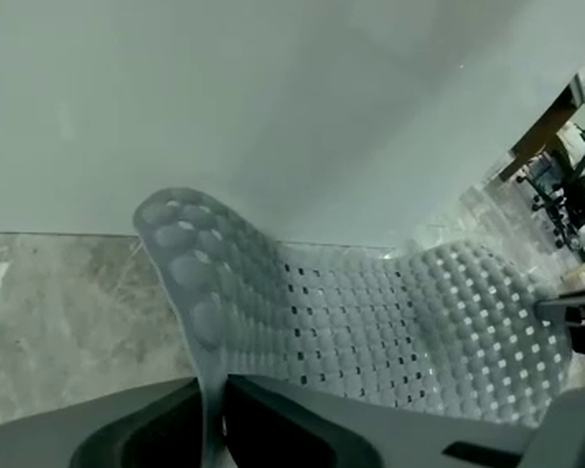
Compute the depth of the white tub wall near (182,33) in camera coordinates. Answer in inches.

4.7

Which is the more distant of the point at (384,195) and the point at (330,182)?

point at (384,195)

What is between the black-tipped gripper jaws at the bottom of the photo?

The edge of a bumpy grey mat is between the jaws.

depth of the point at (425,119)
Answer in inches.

9.4

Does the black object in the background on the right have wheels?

Yes, it has small black wheels at its base.

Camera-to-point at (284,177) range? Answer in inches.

10.2

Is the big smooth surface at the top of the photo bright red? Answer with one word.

No

